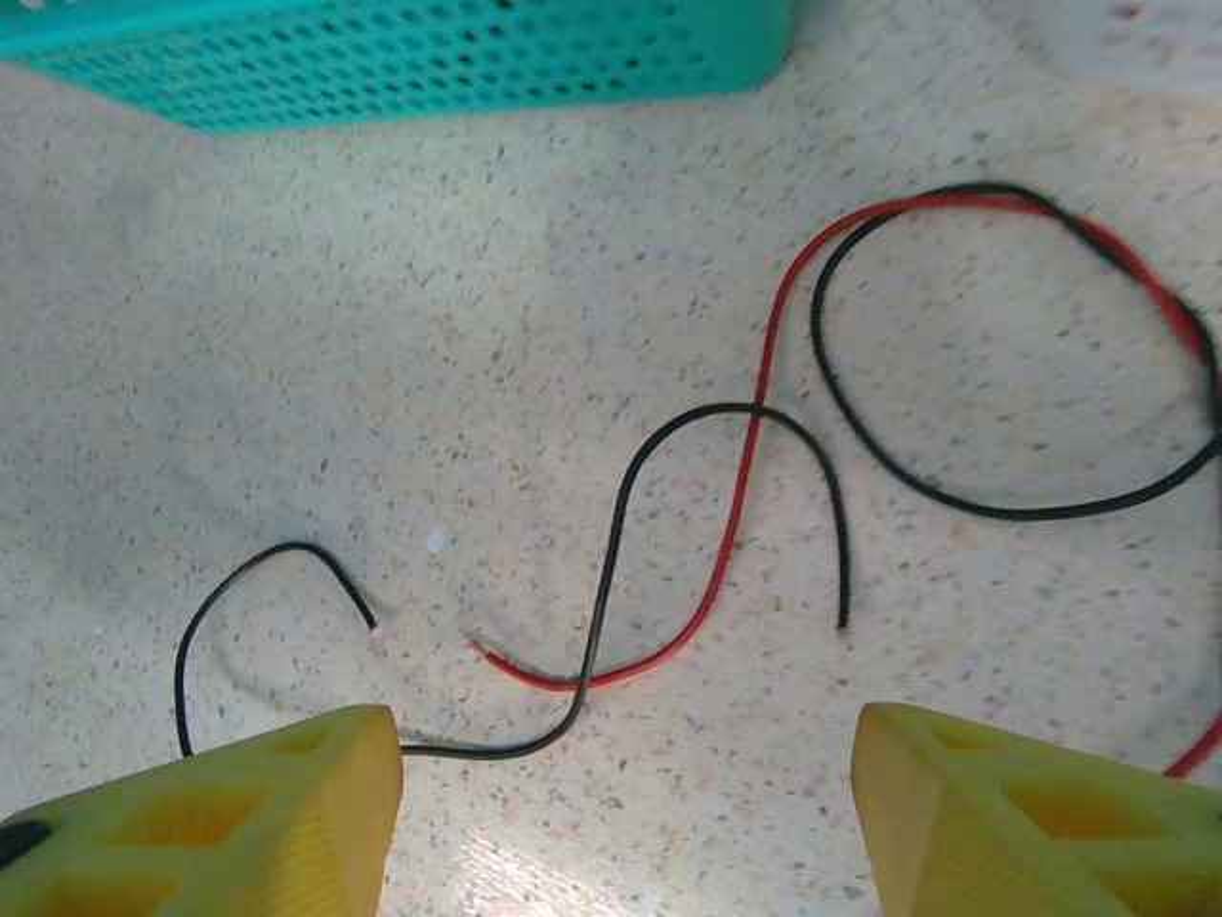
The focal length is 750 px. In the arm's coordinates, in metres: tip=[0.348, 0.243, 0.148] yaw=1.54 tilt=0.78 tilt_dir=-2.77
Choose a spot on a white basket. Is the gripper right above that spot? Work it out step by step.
White basket: at (1156, 42)
Spot straight below the gripper: (794, 692)
Offset right in the picture: about 0.110 m
Offset up in the picture: about 0.171 m
Picture right, in the arm's axes = (cos(yaw), sin(yaw)) = (cos(1.54), sin(1.54)) = (0.031, 1.000)
Picture up, in the arm's axes = (-sin(yaw), cos(yaw)) = (-1.000, 0.031)
Move = offset right * picture right + offset up * picture up = 0.110 * (0.031, 1.000) + 0.171 * (-1.000, 0.031) = (-0.168, 0.115) m
New position = tip + move = (0.348, 0.243) + (-0.168, 0.115) = (0.180, 0.358) m
Distance to move = sqrt((-0.168)^2 + 0.115^2) = 0.204 m
Lined up (within 0.02 m)? 0.204 >= 0.02, so no
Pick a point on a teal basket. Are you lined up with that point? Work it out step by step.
Teal basket: at (214, 65)
Spot straight below the gripper: (794, 692)
Offset right in the picture: about -0.180 m
Offset up in the picture: about 0.216 m
Picture right, in the arm's axes = (cos(yaw), sin(yaw)) = (cos(1.54), sin(1.54)) = (0.031, 1.000)
Picture up, in the arm's axes = (-sin(yaw), cos(yaw)) = (-1.000, 0.031)
Move = offset right * picture right + offset up * picture up = -0.180 * (0.031, 1.000) + 0.216 * (-1.000, 0.031) = (-0.222, -0.173) m
New position = tip + move = (0.348, 0.243) + (-0.222, -0.173) = (0.126, 0.070) m
Distance to move = sqrt((-0.222)^2 + (-0.173)^2) = 0.281 m
Lined up (within 0.02 m)? 0.281 >= 0.02, so no
